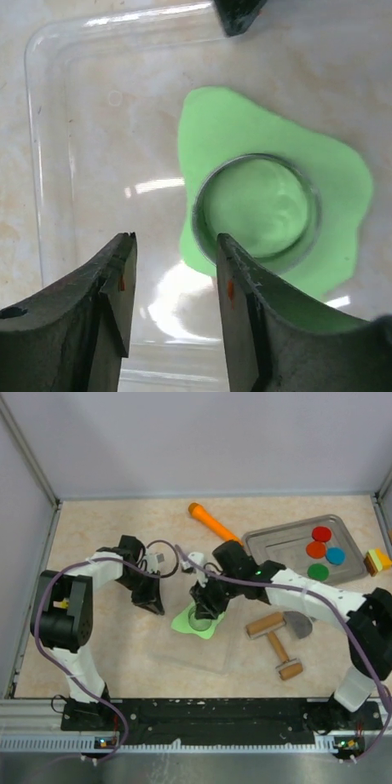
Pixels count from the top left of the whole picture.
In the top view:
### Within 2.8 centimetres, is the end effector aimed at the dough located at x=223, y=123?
no

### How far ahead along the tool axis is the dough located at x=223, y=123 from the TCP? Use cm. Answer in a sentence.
To be level with the dough located at x=223, y=123, the gripper must still advance 10.7 centimetres.

